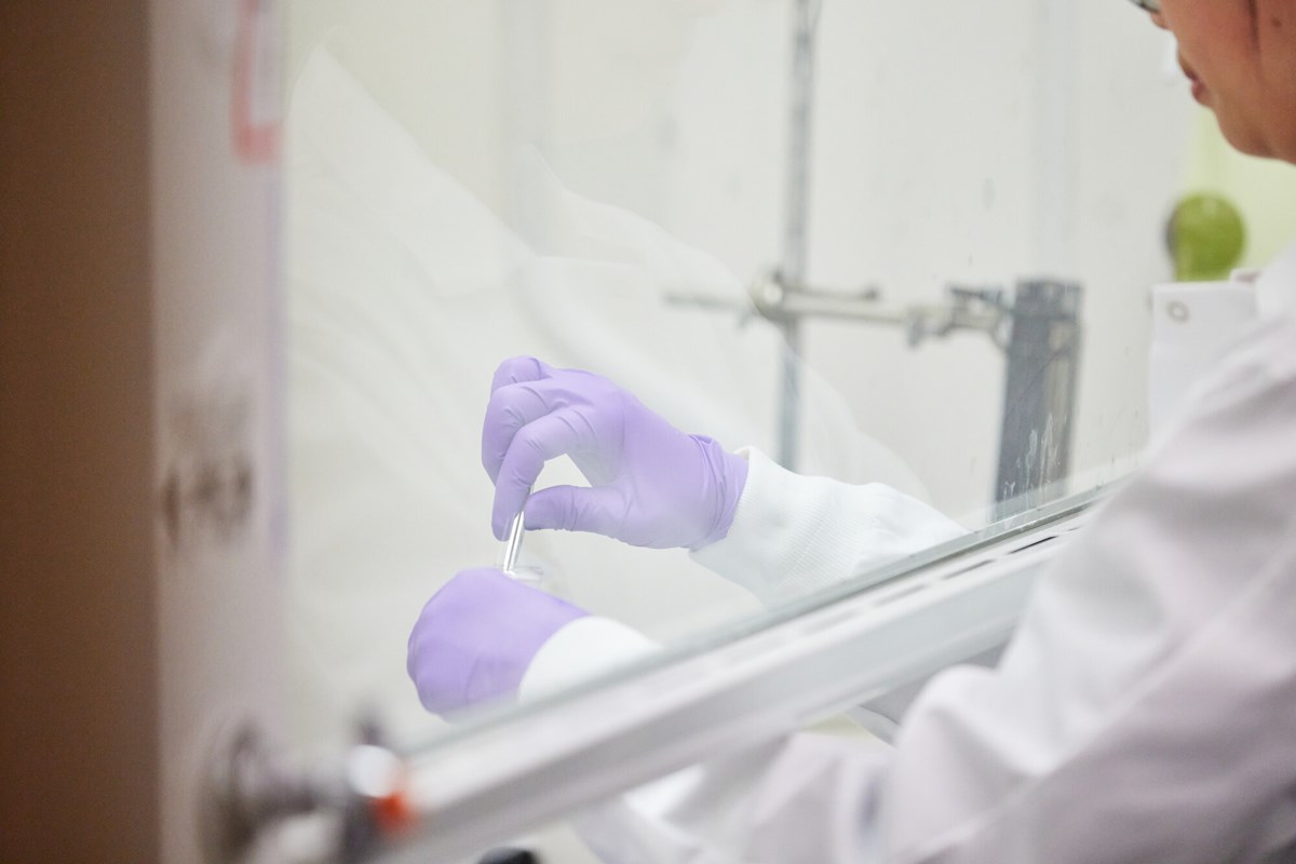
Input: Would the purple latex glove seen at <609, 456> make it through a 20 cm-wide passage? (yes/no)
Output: yes
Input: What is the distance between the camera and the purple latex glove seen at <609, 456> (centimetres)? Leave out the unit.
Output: 88
